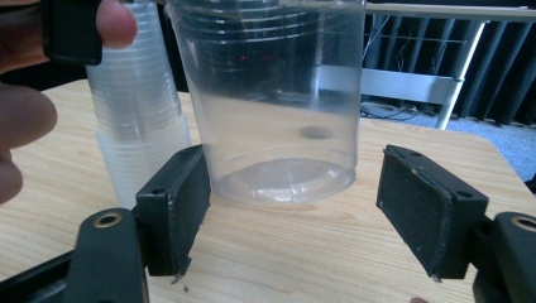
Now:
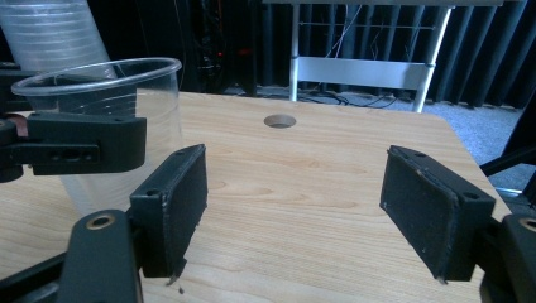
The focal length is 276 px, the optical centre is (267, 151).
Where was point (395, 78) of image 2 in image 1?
[420, 91]
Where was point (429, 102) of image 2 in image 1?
[453, 117]
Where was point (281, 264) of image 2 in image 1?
[331, 287]
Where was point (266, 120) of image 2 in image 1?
[301, 131]
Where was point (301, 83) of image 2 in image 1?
[322, 92]
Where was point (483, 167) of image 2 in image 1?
hidden
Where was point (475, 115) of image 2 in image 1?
[503, 133]
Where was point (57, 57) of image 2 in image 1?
[127, 65]
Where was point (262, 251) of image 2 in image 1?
[310, 272]
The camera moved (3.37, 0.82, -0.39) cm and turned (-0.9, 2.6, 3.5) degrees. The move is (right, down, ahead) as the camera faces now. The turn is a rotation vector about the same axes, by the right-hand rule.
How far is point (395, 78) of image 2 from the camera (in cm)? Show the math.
Same point in image 1: (420, 91)
Lens distortion: small
Corrected for the turn = (420, 91) rotated by (0.9, -2.6, -3.5) degrees = (401, 79)
Shift in x = 401 − 395 = 6 px, too small to triangulate
Depth ≈ 159.3 cm
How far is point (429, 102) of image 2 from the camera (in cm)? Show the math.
Same point in image 1: (453, 117)
Lens distortion: small
Corrected for the turn = (453, 117) rotated by (0.9, -2.6, -3.5) degrees = (433, 103)
Shift in x = 433 − 429 = 4 px, too small to triangulate
Depth ≈ 203.1 cm
